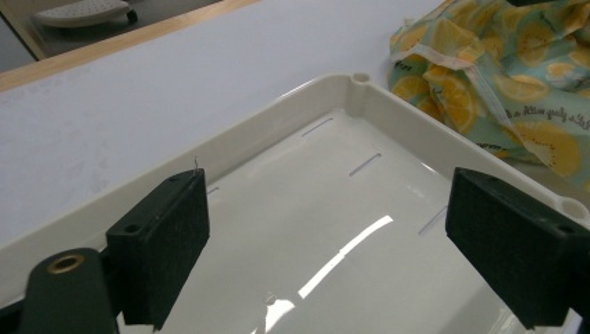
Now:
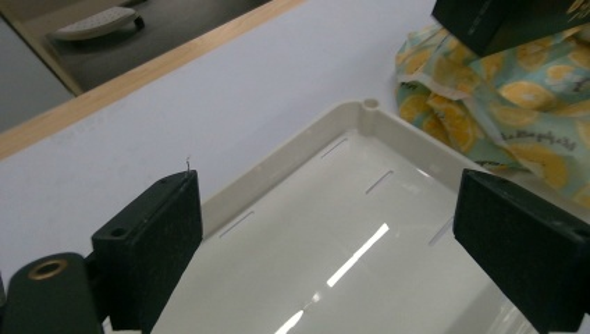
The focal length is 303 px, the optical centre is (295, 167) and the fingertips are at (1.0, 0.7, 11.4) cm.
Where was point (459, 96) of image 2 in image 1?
[461, 65]
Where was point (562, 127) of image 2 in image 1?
[576, 103]
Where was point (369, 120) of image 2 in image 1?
[358, 97]
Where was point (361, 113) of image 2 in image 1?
[349, 89]
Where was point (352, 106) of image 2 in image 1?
[340, 80]
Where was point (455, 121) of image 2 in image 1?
[454, 96]
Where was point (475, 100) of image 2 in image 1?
[478, 71]
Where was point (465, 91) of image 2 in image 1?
[467, 60]
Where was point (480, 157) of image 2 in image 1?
[481, 140]
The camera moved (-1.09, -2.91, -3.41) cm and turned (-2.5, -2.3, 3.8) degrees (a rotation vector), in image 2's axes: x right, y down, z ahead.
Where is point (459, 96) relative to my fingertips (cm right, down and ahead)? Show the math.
In image 1: (461, 65)
Lens distortion: small
With the camera's turn undone = (461, 65) rotated by (2.5, 2.3, -3.8) degrees = (472, 36)
Shift in y = 36 - 96 = -60 px
Pixels from centre = 36 - 167 = -131 px
Depth = (focal length × move down - pixels from centre × move ahead) / shift = (303 × (-2.91) - (-131) × (-3.41)) / (-60) = (-881.73 - 446.71) / (-60) = -1328.44 / (-60) = 22.1 cm
Right of the camera ≈ 12.1 cm
Down from the camera ≈ -5.2 cm
From the fingertips = (right, down, depth) - fingertips = (12.1, -5.2, 22.1) - (1.0, 0.7, 11.4) = (11.1, -5.9, 10.7) cm
Between the fingers? no
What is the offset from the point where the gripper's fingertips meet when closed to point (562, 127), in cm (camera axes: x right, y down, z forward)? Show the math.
In image 1: (576, 103)
Lens distortion: small
With the camera's turn undone = (576, 103) rotated by (2.5, 2.3, -3.8) degrees = (597, 66)
Shift in y = 66 - 127 = -61 px
Pixels from centre = 66 - 167 = -101 px
Depth = (focal length × move down - pixels from centre × move ahead) / shift = (303 × (-2.91) - (-101) × (-3.41)) / (-61) = (-881.73 - 344.41) / (-61) = -1226.14 / (-61) = 20.1 cm
Right of the camera ≈ 17.9 cm
Down from the camera ≈ -2.7 cm
From the fingertips = (right, down, depth) - fingertips = (17.9, -2.7, 20.1) - (1.0, 0.7, 11.4) = (16.9, -3.4, 8.7) cm
Between the fingers? no
